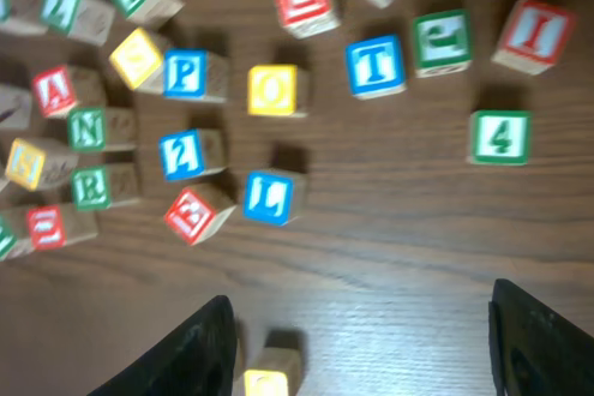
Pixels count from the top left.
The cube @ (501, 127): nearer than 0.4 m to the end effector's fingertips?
Yes
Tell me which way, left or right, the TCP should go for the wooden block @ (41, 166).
left
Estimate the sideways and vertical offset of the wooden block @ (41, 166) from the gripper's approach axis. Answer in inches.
left 9.1 / down 1.5
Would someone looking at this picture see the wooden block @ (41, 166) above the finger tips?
Yes
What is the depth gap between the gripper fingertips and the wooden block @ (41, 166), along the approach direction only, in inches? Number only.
7.5
